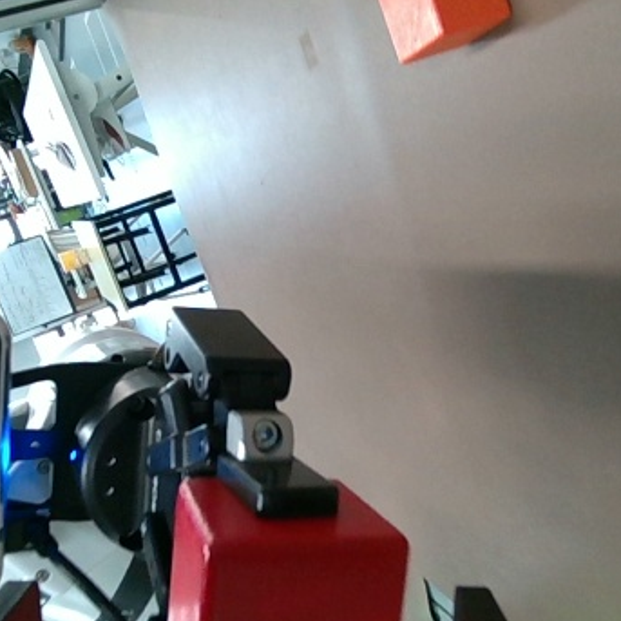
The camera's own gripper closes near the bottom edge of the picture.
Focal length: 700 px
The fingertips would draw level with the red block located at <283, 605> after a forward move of 0.6 in.
